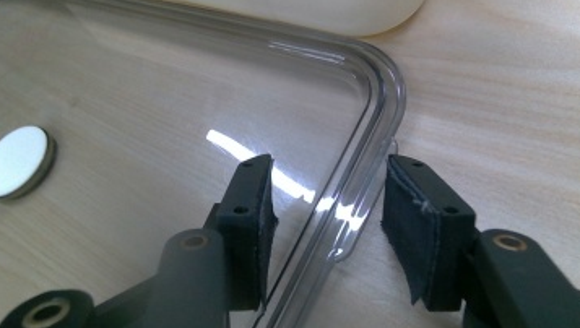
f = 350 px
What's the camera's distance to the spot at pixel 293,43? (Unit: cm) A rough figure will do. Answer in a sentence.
The spot at pixel 293,43 has a depth from the camera of 15cm.

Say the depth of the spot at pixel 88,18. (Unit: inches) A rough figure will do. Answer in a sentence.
From the lens, the spot at pixel 88,18 is about 8in away.

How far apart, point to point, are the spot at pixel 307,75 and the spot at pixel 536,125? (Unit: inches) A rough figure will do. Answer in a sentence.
The distance separating the spot at pixel 307,75 and the spot at pixel 536,125 is roughly 3in.

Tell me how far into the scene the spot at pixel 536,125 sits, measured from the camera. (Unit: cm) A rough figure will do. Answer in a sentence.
The distance between the lens and the spot at pixel 536,125 is 11cm.

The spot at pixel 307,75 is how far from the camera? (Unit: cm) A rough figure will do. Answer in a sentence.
The spot at pixel 307,75 has a depth from the camera of 14cm.

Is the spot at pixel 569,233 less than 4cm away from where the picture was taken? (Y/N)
N.

